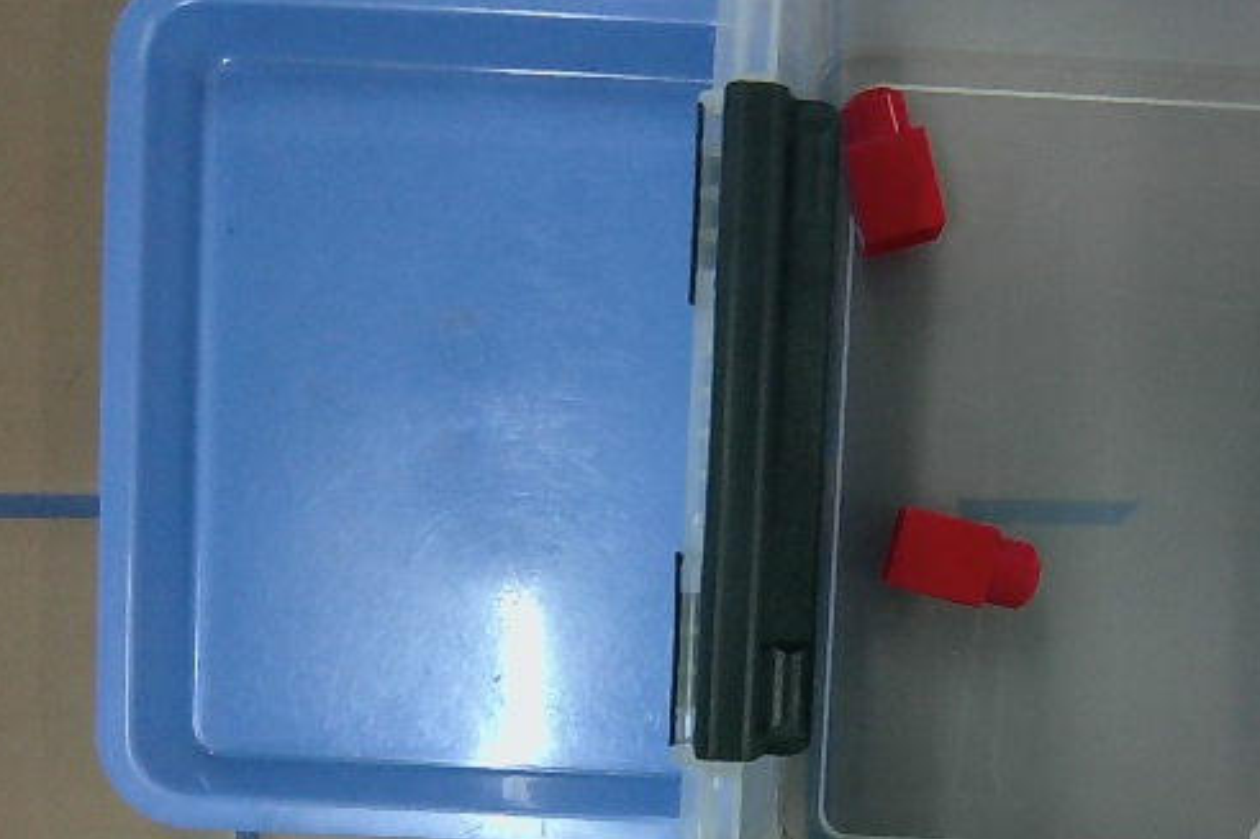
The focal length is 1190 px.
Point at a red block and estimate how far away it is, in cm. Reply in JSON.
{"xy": [948, 558], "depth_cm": 45.1}
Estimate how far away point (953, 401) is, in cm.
48.7
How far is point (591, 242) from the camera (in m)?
0.485
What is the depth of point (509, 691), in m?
0.495
